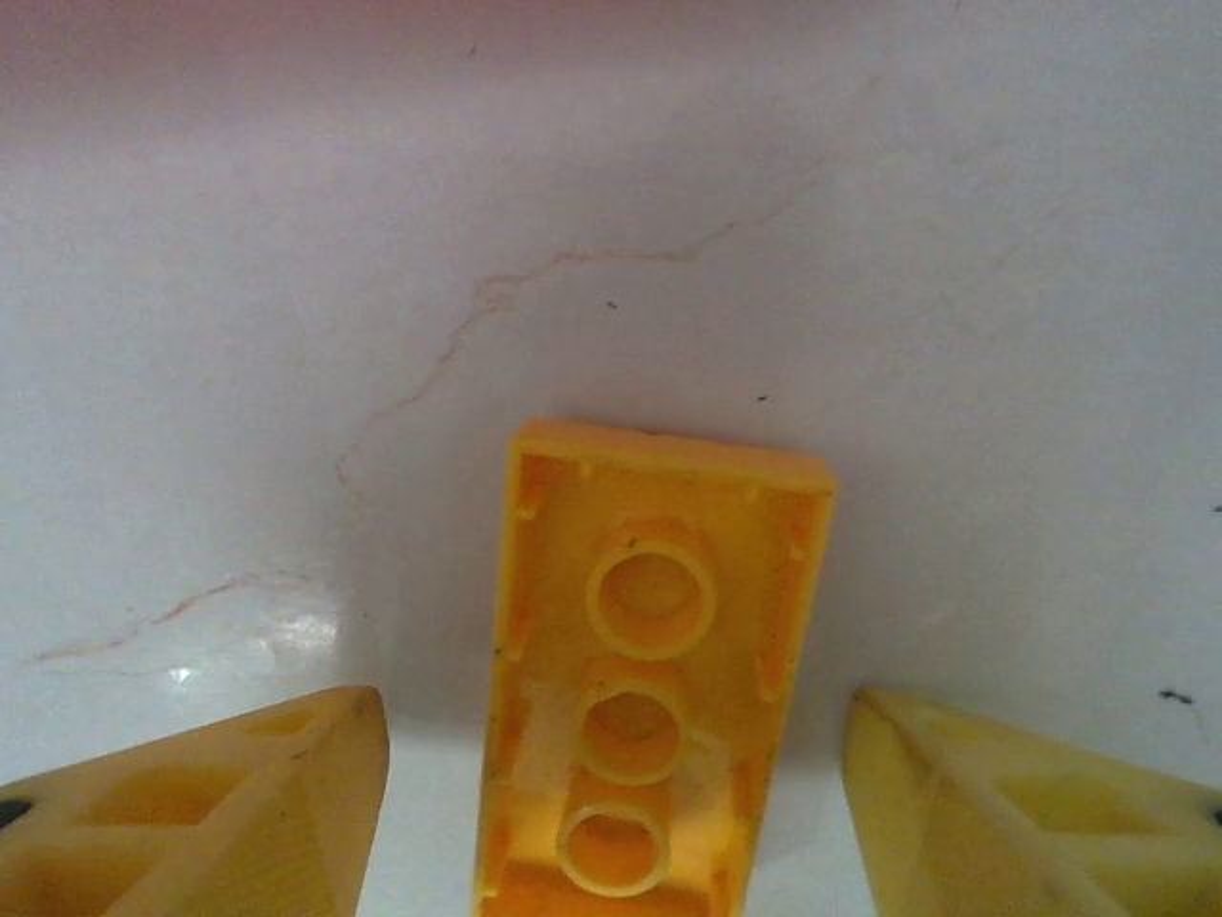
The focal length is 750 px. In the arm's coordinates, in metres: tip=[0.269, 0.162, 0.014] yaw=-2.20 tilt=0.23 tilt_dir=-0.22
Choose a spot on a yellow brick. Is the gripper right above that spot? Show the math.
Yellow brick: pixel (659, 650)
Where the gripper would land: (618, 726)
Offset right in the picture: about 0.006 m
Offset up in the picture: about 0.018 m
Picture right, in the arm's axes = (cos(yaw), sin(yaw)) = (cos(-2.20), sin(-2.20)) = (-0.589, -0.808)
Picture up, in the arm's axes = (-sin(yaw), cos(yaw)) = (0.808, -0.589)
Move = offset right * picture right + offset up * picture up = 0.006 * (-0.589, -0.808) + 0.018 * (0.808, -0.589) = (0.011, -0.015) m
Goal = tip + move = (0.269, 0.162) + (0.011, -0.015) = (0.280, 0.147) m
Distance to move = sqrt(0.011^2 + (-0.015)^2) = 0.019 m
Lined up (within 0.02 m)? 0.019 < 0.02, so yes
